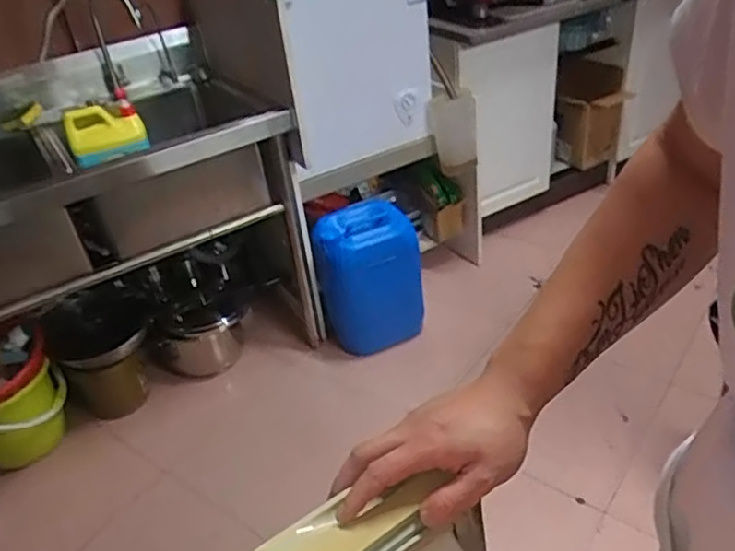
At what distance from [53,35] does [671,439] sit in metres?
1.965

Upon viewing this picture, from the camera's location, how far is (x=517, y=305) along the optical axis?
2.182 metres

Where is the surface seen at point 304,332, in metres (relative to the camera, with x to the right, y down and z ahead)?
(-0.200, 0.181, 2.029)

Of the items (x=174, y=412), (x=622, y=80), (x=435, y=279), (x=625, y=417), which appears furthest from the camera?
(x=622, y=80)

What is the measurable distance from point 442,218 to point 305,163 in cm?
58.5

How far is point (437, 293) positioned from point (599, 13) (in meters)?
1.129

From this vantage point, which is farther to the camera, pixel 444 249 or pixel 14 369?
pixel 444 249

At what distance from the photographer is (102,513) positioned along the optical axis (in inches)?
63.06

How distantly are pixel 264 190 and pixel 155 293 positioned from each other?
0.547m

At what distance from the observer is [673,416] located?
65.03 inches

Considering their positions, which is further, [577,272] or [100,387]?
[100,387]

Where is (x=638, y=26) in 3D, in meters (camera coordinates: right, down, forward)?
(0.974, -0.897, 2.285)

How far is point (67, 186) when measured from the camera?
1387 mm

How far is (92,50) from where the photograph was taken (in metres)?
1.841

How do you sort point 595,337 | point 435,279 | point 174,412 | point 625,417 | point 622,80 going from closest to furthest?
point 595,337
point 625,417
point 174,412
point 435,279
point 622,80

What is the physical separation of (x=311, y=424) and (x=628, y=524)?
0.861 metres

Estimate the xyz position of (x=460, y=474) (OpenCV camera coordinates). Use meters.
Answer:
(0.066, 0.142, 0.453)

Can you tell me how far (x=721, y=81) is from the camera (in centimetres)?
38.7

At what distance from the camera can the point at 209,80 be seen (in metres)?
1.946

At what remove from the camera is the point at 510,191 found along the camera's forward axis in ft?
7.461

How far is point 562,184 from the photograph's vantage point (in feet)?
8.011

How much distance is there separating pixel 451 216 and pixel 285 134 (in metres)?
0.717
